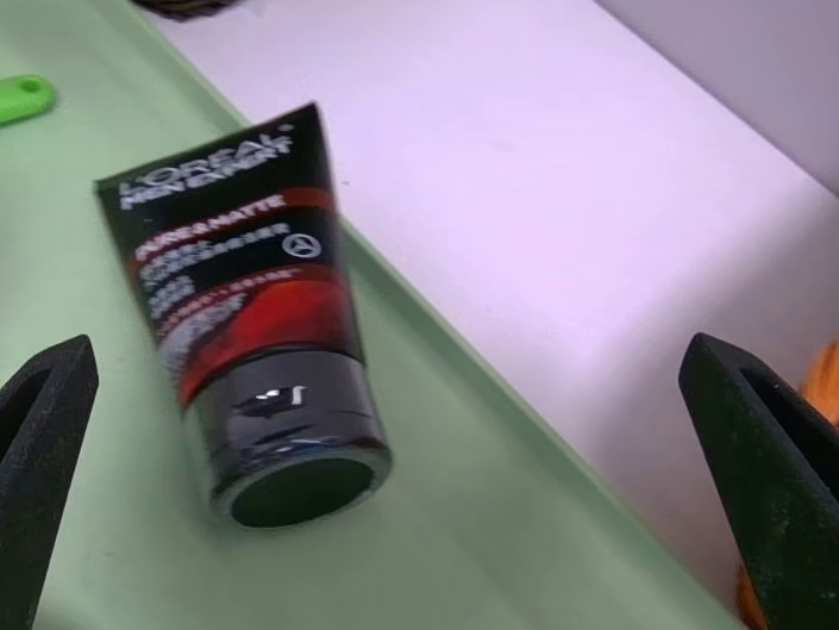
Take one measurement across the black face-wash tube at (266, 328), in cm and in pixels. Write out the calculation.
Actual size ~ 5.1 cm
Edge pixels: (165, 365), (350, 298)
Size in the image = sqrt((350 - 165)**2 + (365 - 298)**2) = 197 px
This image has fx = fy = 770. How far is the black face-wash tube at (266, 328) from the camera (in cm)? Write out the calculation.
Distance from the camera = focal length * actual size / size in the image = 770 * 5.1 / 197 = 19.9 cm
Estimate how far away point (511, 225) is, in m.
0.267
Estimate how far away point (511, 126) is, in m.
0.286
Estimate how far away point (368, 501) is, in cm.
21.9
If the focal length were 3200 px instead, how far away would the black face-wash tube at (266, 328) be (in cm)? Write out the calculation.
Distance from the camera = focal length * actual size / size in the image = 3200 * 5.1 / 197 = 82.8 cm
